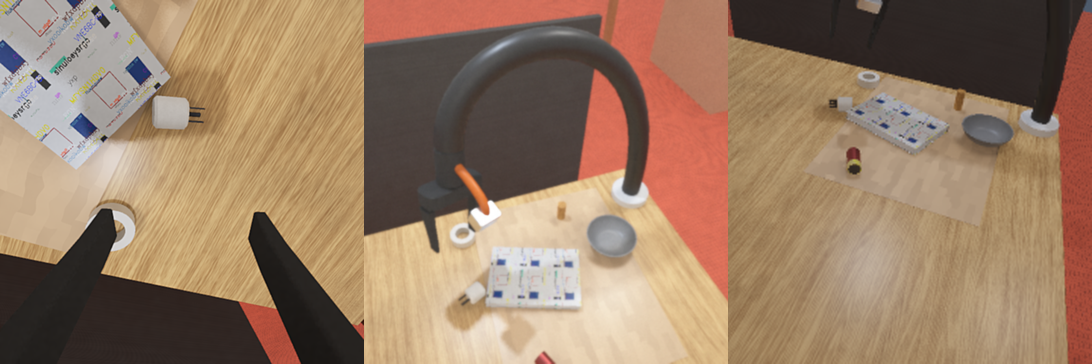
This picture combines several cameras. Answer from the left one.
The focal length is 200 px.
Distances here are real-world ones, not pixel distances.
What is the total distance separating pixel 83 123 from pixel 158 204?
0.399ft

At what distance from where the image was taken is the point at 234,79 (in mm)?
222

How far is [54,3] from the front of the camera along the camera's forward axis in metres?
0.156

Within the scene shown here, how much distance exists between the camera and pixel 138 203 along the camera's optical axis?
0.813ft

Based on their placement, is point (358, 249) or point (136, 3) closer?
point (136, 3)

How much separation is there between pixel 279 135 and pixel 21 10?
0.273 meters

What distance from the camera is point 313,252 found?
35.2cm

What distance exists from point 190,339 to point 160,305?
0.122 m

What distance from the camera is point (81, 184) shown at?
224 millimetres

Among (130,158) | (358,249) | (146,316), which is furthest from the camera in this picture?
(146,316)

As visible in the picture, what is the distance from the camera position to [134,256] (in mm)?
273

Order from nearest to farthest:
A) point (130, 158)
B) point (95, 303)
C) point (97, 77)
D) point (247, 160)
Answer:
point (97, 77), point (130, 158), point (247, 160), point (95, 303)

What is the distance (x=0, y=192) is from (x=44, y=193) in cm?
3.9

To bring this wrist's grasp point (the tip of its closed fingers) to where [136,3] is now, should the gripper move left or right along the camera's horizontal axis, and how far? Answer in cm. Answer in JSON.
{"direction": "left", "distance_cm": 4.0}

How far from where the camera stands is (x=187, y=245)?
0.939 feet

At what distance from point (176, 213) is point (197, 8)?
0.218 meters

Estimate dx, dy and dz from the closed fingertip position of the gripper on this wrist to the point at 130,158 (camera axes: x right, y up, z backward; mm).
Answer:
(-58, 50, -113)

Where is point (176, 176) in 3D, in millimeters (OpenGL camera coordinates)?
(-6, 7, -246)

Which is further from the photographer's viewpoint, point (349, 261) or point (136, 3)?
point (349, 261)

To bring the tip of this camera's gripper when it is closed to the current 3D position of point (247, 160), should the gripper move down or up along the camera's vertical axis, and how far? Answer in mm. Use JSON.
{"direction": "up", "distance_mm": 51}

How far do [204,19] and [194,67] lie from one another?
0.137 feet

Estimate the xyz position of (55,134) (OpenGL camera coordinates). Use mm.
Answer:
(-115, 44, -187)

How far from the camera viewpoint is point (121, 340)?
486 mm

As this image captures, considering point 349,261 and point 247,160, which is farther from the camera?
point 349,261

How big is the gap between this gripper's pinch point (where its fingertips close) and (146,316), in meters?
0.587

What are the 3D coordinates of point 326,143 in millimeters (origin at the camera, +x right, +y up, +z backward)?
(196, 53, -278)

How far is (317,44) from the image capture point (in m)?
0.228
